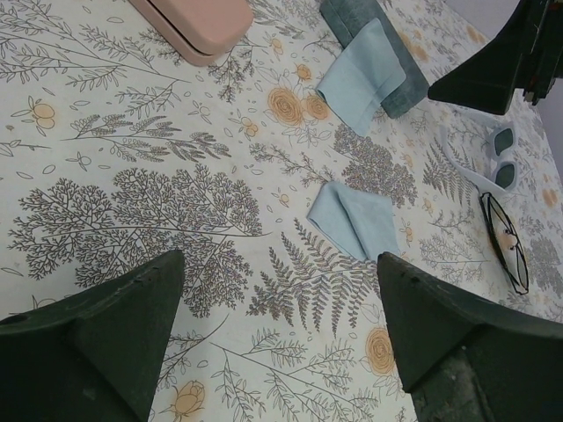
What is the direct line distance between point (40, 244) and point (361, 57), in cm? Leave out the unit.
35.9

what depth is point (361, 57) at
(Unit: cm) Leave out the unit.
38.8

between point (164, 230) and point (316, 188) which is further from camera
point (316, 188)

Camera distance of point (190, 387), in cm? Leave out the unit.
20.7

